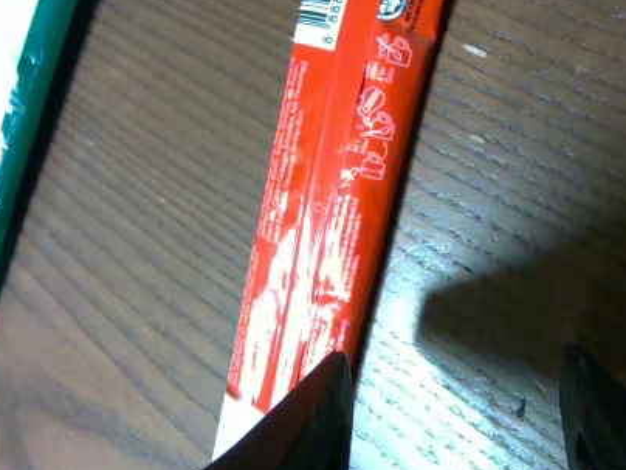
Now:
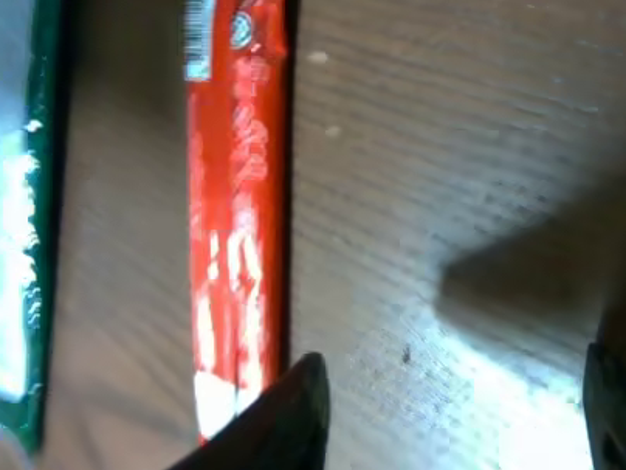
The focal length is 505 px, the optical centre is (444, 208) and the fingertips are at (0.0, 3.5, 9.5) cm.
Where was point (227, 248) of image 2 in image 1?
[306, 256]
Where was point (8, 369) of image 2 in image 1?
out of view
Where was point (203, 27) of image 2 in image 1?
out of view
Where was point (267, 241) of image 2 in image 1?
[364, 256]
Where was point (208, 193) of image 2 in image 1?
[294, 186]
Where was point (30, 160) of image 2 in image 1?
[11, 100]
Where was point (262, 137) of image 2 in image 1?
[387, 133]
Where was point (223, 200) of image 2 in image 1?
[315, 200]
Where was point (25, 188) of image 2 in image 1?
out of view
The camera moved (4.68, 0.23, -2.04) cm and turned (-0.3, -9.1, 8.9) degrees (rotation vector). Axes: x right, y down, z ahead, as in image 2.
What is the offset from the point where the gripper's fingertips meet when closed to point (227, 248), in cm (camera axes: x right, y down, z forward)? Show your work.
In image 1: (306, 256)
Lens distortion: small
With the camera's turn undone = (306, 256) rotated by (0.3, 9.1, -8.9) degrees = (398, 266)
Disparity in x = 398 - 227 = 171 px
Pixels from centre = 398 - 444 = -46 px
Depth = (focal length * move right - pixels from centre * move ahead) / disparity = (505 * 4.68 - (-46) * (-2.04)) / 171 = (2363.4 - 93.84) / 171 = 2269.56 / 171 = 13.3 cm
Right of the camera = (x - centre x) * depth / focal length = (227 - 444) * 13.3 / 505 = -5.7 cm
Down from the camera = (y - centre y) * depth / focal length = (248 - 208) * 13.3 / 505 = 1.1 cm
From the fingertips = (right, down, depth) - fingertips = (-5.7, 1.1, 13.3) - (0.0, 3.5, 9.5) = (-5.7, -2.4, 3.8) cm
Is that point where the fingertips would close? no
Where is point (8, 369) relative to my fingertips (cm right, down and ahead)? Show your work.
In image 1: out of view, so can't triangulate
Depth by eye ~ 21.1 cm
Right of the camera ~ -18.5 cm
Down from the camera ~ 6.8 cm
From the fingertips = (right, down, depth) - fingertips = (-18.5, 6.8, 21.1) - (0.0, 3.5, 9.5) = (-18.5, 3.3, 11.6) cm
Is that point where the fingertips would close? no
